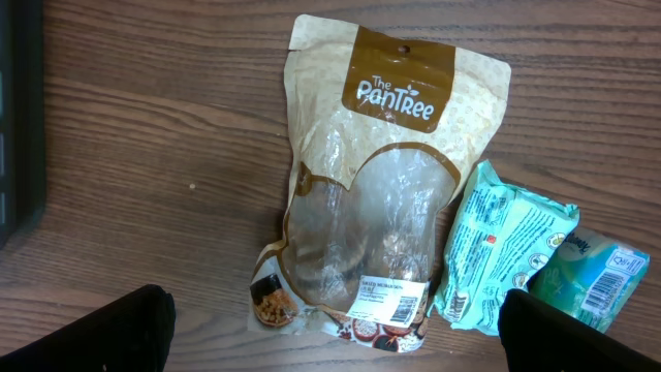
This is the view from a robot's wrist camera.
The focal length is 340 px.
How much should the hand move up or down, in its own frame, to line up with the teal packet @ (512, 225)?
51 mm down

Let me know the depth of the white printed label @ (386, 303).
229 mm

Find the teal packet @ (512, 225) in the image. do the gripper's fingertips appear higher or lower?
Lower

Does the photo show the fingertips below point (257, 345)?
No

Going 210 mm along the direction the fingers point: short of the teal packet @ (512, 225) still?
No

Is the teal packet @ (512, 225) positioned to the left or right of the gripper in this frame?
Right

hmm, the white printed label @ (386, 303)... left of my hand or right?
Right

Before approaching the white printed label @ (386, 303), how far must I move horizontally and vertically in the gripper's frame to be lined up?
38 mm to the right, then 101 mm down

